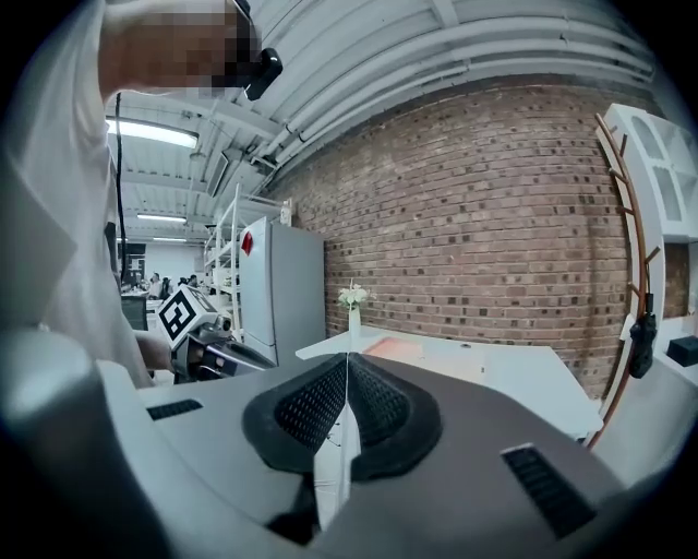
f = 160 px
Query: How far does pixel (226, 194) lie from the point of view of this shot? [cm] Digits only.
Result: 239.4
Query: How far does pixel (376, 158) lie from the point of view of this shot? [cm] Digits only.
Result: 117.1
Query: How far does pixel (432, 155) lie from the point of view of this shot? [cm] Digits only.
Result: 90.7
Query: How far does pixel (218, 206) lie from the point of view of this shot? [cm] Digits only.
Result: 279.3
